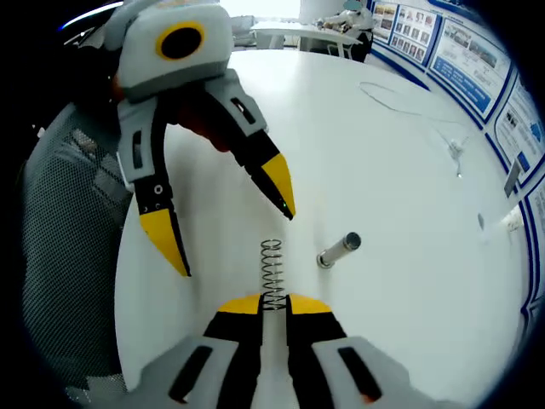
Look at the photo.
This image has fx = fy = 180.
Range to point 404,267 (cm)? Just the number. 14.9
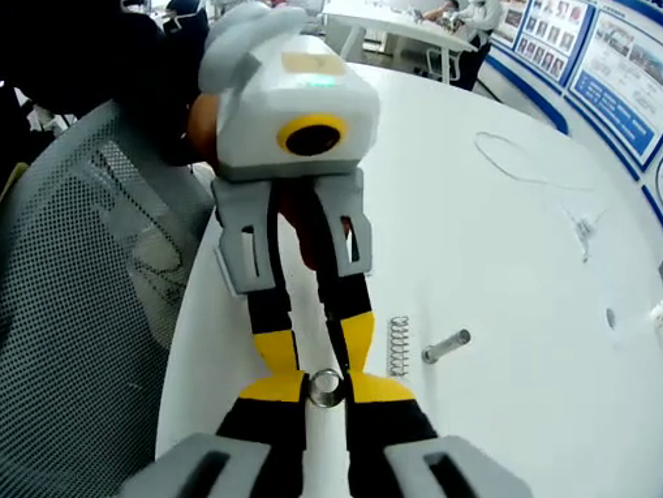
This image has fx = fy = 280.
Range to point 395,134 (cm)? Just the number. 41.4
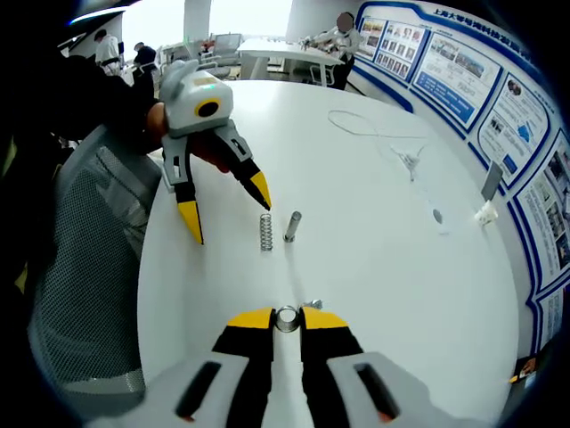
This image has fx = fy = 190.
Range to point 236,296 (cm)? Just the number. 21.3
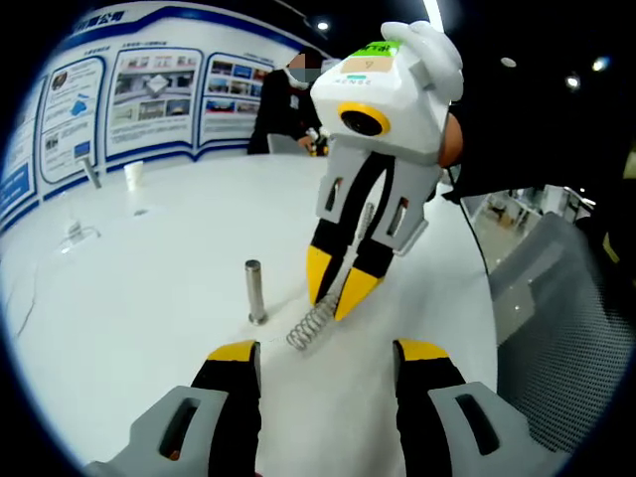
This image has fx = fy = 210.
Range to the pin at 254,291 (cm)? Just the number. 14.5
